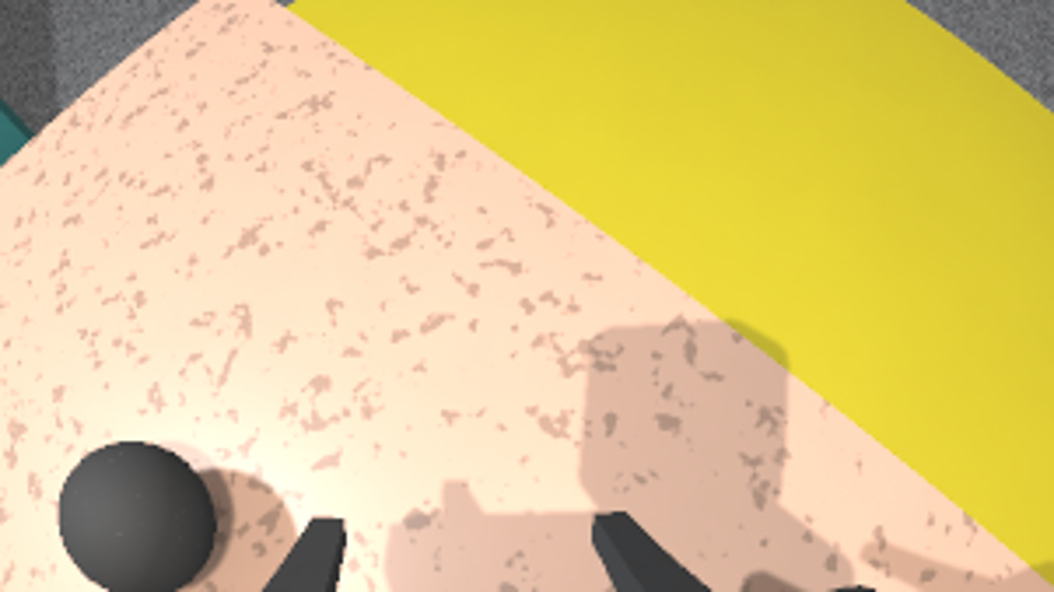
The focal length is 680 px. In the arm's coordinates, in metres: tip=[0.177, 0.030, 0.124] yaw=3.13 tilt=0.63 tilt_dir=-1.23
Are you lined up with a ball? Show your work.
Ball: pixel (138, 520)
Going straight down, the gripper lands at: (533, 566)
Gap right in the image ≈ -0.135 m
Gap up in the image ≈ 0.009 m
Image right, in the arm's axes = (cos(yaw), sin(yaw)) = (cos(3.13), sin(3.13)) = (-1.000, 0.012)
Image up, in the arm's axes = (-sin(yaw), cos(yaw)) = (-0.012, -1.000)
Move = gap right × image right + gap up × image up = -0.135 × (-1.000, 0.012) + 0.009 × (-0.012, -1.000) = (0.135, -0.011) m
Target = tip + move = (0.177, 0.030) + (0.135, -0.011) = (0.312, 0.019) m
Distance to move = √(0.135² + (-0.011)²) = 0.135 m
Lined up (within 0.02 m)? 0.135 ≥ 0.02, so no
